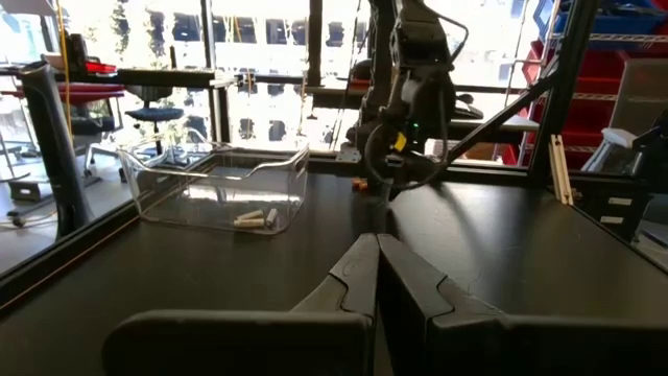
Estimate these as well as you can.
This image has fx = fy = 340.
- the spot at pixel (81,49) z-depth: 192.5 centimeters
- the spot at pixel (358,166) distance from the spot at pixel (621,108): 186.3 centimeters
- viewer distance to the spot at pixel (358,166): 76.2 centimeters
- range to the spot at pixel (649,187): 68.6 centimeters
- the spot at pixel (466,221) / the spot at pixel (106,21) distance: 338.6 centimeters
